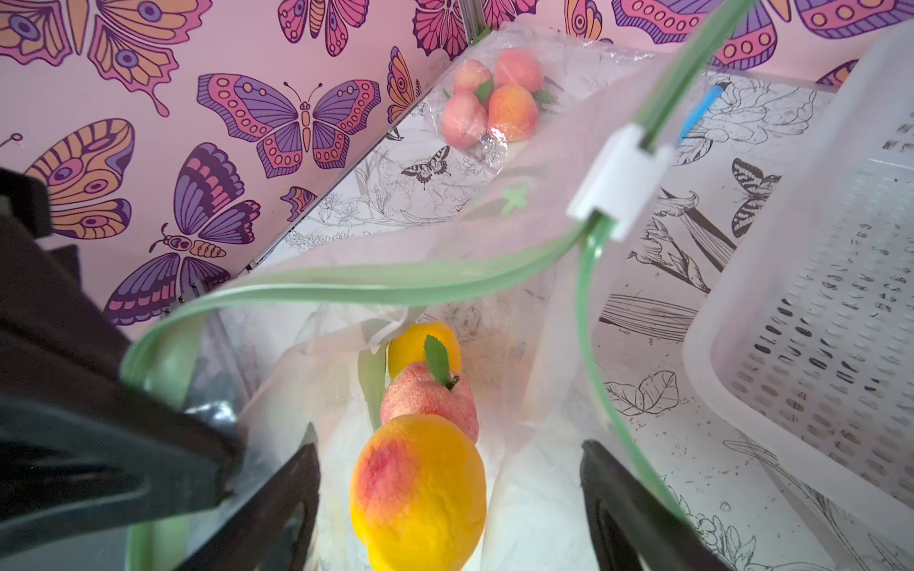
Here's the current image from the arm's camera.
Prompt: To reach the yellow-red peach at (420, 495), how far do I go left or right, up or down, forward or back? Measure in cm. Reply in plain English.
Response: My fingers reach the yellow-red peach at (420, 495) once I move 1.3 cm to the left, 5.4 cm down and 2.4 cm forward.

